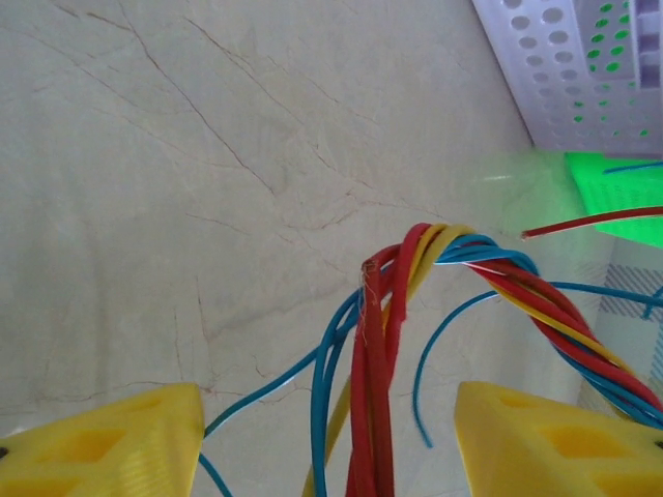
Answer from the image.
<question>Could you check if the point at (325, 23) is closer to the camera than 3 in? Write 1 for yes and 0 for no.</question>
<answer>0</answer>
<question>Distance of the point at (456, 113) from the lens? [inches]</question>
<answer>8.6 in.</answer>
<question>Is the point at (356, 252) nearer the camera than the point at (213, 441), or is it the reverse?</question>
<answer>The point at (213, 441).</answer>
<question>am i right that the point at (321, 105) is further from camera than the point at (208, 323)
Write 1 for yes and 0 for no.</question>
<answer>1</answer>
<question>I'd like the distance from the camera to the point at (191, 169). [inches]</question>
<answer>4.5 in.</answer>
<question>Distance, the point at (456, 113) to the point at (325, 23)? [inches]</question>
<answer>4.1 in.</answer>
